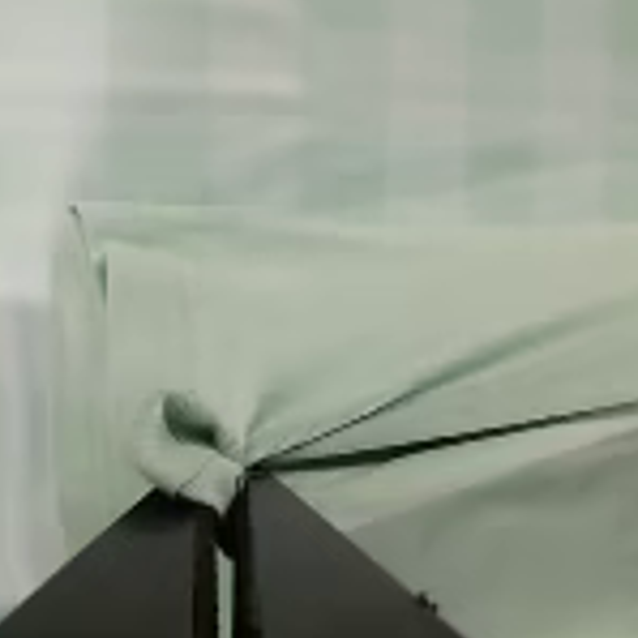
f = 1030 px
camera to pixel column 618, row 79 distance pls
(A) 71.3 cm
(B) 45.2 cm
(B)
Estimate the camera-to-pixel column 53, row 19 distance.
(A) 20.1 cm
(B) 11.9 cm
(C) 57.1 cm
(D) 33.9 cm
(D)
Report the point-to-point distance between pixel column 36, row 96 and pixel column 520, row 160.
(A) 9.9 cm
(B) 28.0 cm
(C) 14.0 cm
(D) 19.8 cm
(D)
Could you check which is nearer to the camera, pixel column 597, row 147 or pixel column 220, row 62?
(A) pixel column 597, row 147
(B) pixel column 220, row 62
(B)
